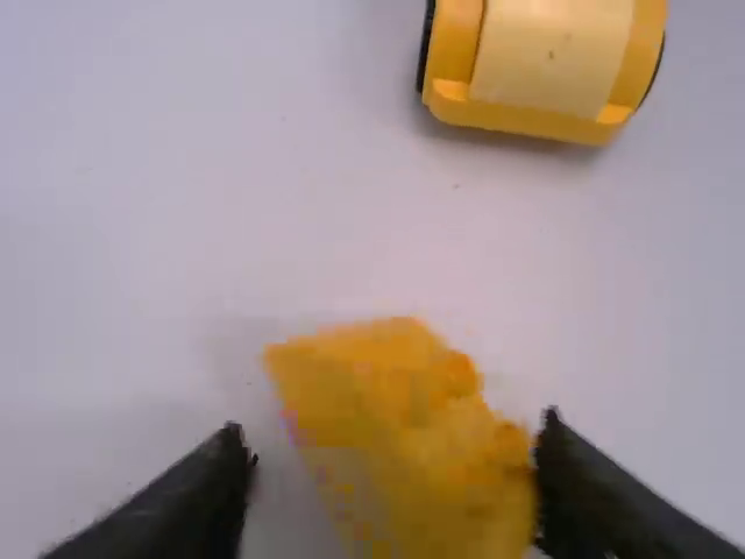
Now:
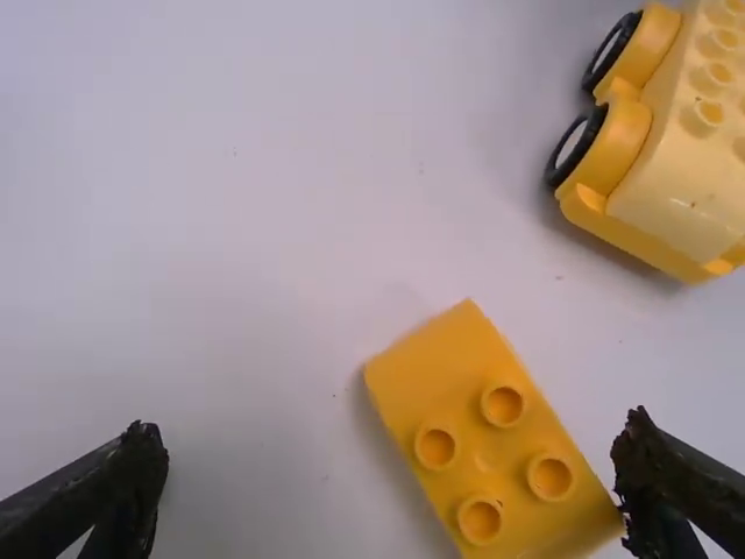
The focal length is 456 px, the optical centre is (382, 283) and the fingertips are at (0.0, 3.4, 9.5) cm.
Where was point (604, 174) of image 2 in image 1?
[455, 58]
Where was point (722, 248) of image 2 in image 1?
[605, 92]
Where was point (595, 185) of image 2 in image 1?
[452, 75]
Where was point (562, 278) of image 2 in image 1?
[461, 184]
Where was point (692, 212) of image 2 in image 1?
[553, 64]
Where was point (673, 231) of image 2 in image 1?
[545, 92]
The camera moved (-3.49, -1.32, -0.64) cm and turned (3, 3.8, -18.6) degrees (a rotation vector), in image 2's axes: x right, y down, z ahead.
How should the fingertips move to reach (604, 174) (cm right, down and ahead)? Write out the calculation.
Match in image 1: (455, 58)
Lens distortion: small
Corrected for the turn = (455, 58) rotated by (-3, -3.8, 18.6) degrees = (485, 118)
Disparity in x = 485 - 604 = -119 px
Pixels from centre = 485 - 382 = 103 px
Depth = (focal length · move right - pixels from centre · move ahead) / disparity = (456 · (-3.49) - 103 · (-0.64)) / (-119) = (-1591.44 - (-65.92)) / (-119) = -1525.52 / (-119) = 12.8 cm
Right of the camera = (x - centre x) · depth / focal length = (604 - 382) · 12.8 / 456 = 6.2 cm
Down from the camera = (y - centre y) · depth / focal length = (174 - 283) · 12.8 / 456 = -3.1 cm
From the fingertips = (right, down, depth) - fingertips = (6.2, -3.1, 12.8) - (0.0, 3.4, 9.5) = (6.2, -6.5, 3.3) cm
Is that point where the fingertips would close? no
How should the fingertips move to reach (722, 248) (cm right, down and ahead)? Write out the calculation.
Match in image 1: (605, 92)
Lens distortion: small
Corrected for the turn = (605, 92) rotated by (-3, -3.8, 18.6) degrees = (609, 197)
Disparity in x = 609 - 722 = -113 px
Pixels from centre = 609 - 382 = 227 px
Depth = (focal length · move right - pixels from centre · move ahead) / disparity = (456 · (-3.49) - 227 · (-0.64)) / (-113) = (-1591.44 - (-145.28)) / (-113) = -1446.16 / (-113) = 12.8 cm
Right of the camera = (x - centre x) · depth / focal length = (722 - 382) · 12.8 / 456 = 9.5 cm
Down from the camera = (y - centre y) · depth / focal length = (248 - 283) · 12.8 / 456 = -1.0 cm
From the fingertips = (right, down, depth) - fingertips = (9.5, -1.0, 12.8) - (0.0, 3.4, 9.5) = (9.5, -4.4, 3.3) cm
Is that point where the fingertips would close? no
